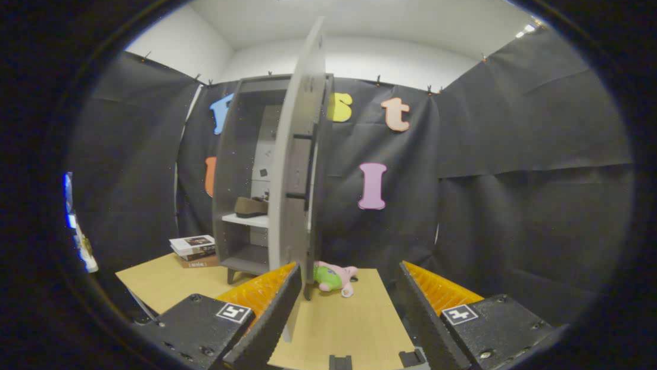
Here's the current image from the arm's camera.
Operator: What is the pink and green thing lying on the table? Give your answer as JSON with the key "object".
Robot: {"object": "soft plush toy"}
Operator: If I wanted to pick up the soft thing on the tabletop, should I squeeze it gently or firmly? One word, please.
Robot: Gently
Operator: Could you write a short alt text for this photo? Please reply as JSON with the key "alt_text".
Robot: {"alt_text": "Wide-angle view from between two gripper fingers of an open grey cabinet on a wooden table, with colorful letters on black-draped walls."}
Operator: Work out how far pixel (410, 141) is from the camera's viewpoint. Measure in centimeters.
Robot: 103.6 centimetres
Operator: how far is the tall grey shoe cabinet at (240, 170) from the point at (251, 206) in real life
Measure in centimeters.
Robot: 20.3 centimetres
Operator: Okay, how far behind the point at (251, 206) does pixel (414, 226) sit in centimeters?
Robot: 28.7 centimetres
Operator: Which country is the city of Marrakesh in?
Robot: Marrakesh is in Morocco.
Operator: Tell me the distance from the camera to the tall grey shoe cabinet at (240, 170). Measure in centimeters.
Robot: 79.9 centimetres
